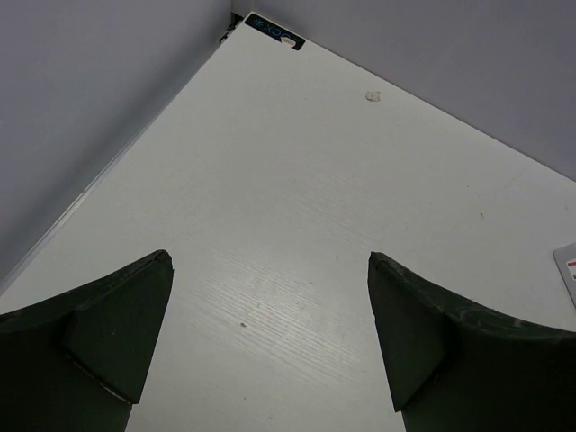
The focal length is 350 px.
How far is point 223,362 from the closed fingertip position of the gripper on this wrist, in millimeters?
297

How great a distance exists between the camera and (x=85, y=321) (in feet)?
0.278

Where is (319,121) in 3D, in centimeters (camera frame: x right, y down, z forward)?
(6.0, -15.5, 56.3)

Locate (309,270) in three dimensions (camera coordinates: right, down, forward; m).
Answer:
(0.036, 0.067, 0.462)

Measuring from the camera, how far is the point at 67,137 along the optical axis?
41.6 centimetres

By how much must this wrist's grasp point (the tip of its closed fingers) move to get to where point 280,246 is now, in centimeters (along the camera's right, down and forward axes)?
(0.4, 1.9, 31.9)

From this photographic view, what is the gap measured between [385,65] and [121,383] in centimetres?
64.0

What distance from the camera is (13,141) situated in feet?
1.157

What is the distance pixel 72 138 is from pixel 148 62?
15.4cm

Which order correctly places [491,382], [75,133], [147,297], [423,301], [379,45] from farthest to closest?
1. [379,45]
2. [75,133]
3. [147,297]
4. [423,301]
5. [491,382]

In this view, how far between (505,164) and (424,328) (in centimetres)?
63.4

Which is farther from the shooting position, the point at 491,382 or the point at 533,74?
the point at 533,74

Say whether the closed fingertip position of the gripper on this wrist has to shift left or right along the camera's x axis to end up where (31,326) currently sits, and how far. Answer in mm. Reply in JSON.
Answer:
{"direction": "left", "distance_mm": 45}

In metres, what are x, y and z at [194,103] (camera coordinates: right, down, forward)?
(-0.131, -0.176, 0.533)

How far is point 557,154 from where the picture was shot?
60.1 centimetres

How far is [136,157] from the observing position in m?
0.480

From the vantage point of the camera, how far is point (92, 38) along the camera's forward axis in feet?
1.247

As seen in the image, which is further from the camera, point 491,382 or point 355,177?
point 355,177

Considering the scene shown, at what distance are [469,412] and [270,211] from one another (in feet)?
1.380

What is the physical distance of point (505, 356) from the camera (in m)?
0.057

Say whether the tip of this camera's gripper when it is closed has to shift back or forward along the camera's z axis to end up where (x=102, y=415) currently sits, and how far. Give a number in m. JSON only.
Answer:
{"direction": "back", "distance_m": 0.056}

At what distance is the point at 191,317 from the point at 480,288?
39.8cm

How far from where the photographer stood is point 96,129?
0.459 meters

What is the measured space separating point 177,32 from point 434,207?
0.468 metres

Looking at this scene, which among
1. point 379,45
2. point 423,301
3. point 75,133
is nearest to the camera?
point 423,301

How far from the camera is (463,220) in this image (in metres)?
0.540

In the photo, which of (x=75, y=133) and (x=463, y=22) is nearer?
(x=75, y=133)
